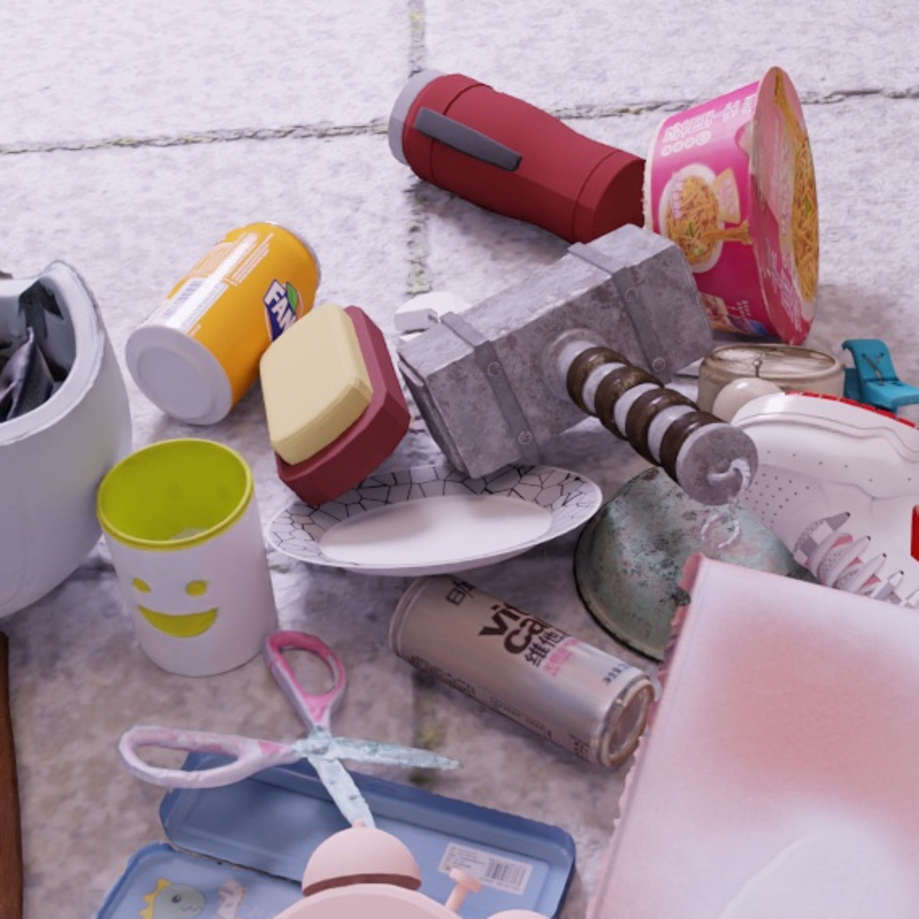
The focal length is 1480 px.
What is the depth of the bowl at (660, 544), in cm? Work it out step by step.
Edge pixels: (582, 602), (750, 512)
True span across the line of sight ≈ 10.8 cm
Apparent span = √((750 - 582)² + (602 - 512)²) = 191 px
Depth = focal length × true span / apparent span = 1480 × 10.8 / 191 = 83.7 cm
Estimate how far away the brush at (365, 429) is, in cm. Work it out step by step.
Edge pixels: (383, 333), (299, 498)
True span across the line of sight ≈ 11.3 cm
Apparent span = √((383 - 299)² + (498 - 333)²) = 185 px
Depth = focal length × true span / apparent span = 1480 × 11.3 / 185 = 90.4 cm
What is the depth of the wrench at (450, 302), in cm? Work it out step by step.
Edge pixels: (394, 322), (699, 362)
True span across the line of sight ≈ 20.5 cm
Apparent span = √((699 - 394)² + (362 - 322)²) = 308 px
Depth = focal length × true span / apparent span = 1480 × 20.5 / 308 = 98.5 cm
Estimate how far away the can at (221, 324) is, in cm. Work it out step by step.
Edge pixels: (302, 239), (151, 402)
True span across the line of sight ≈ 14.7 cm
Apparent span = √((302 - 151)² + (402 - 239)²) = 222 px
Depth = focal length × true span / apparent span = 1480 × 14.7 / 222 = 98.0 cm
